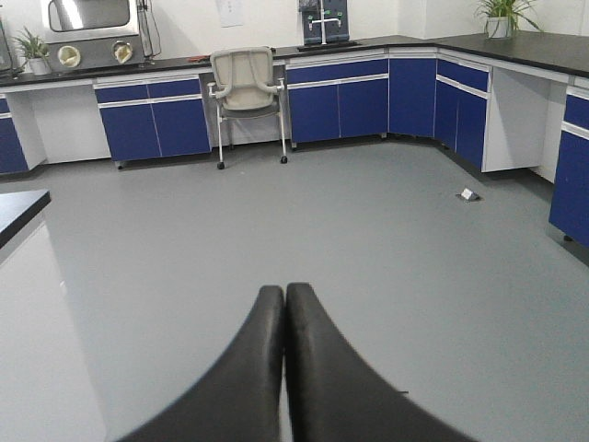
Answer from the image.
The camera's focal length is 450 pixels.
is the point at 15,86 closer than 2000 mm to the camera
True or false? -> False.
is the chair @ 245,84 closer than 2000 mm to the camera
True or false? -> False.
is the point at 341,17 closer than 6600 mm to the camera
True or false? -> True.
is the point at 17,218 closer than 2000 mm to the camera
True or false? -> True.
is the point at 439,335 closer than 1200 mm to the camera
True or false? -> False.
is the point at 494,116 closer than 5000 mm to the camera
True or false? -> True.
